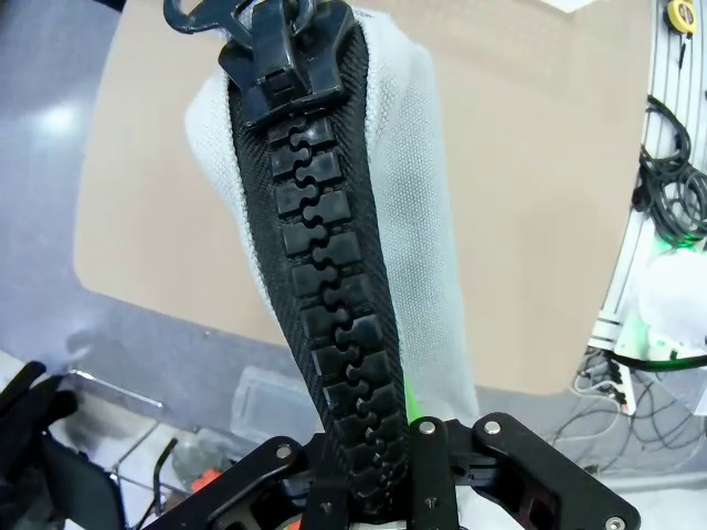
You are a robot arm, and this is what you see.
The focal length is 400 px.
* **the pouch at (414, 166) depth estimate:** 11 centimeters
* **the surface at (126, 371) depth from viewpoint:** 142 centimeters
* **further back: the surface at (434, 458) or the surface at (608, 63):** The surface at (608, 63)
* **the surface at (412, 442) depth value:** 9 centimeters
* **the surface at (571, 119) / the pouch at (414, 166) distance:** 35 centimeters
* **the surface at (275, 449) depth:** 10 centimeters
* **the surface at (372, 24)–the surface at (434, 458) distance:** 11 centimeters
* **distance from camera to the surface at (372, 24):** 9 centimeters
